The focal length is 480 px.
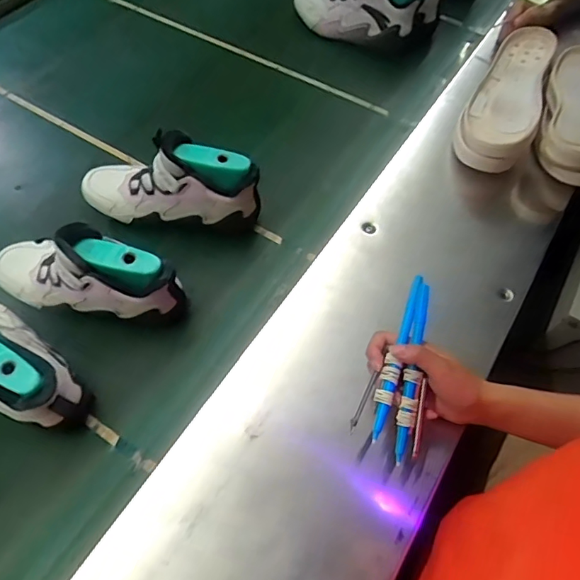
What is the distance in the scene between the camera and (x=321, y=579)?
0.41 metres

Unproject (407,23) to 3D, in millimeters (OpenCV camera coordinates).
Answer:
(197, -447, 799)

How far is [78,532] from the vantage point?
454 millimetres

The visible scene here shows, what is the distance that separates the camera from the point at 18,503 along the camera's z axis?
1.568 ft

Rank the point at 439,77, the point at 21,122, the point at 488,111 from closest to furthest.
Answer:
1. the point at 488,111
2. the point at 21,122
3. the point at 439,77

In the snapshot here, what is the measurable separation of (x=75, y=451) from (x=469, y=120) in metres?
0.64

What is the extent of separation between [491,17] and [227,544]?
4.245 feet

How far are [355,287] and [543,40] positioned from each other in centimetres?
47.9

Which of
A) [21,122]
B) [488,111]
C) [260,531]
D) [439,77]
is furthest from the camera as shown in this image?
[439,77]

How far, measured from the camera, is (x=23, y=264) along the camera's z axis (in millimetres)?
557

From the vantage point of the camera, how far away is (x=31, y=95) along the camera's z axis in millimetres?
764

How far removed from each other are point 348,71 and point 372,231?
431mm

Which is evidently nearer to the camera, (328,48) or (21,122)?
(21,122)

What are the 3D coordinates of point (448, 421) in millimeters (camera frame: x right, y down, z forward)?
(158, 131, 475)

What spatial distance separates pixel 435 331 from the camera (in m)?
0.57

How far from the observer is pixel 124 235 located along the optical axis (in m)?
0.63

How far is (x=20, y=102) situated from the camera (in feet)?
2.49

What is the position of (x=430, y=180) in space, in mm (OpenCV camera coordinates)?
(197, -153, 667)

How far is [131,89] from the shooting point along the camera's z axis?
80.6 cm

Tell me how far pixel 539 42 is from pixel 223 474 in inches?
28.69

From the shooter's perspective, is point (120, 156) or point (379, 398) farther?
point (120, 156)

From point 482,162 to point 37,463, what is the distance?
2.109 ft

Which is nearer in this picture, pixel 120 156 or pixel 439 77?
pixel 120 156
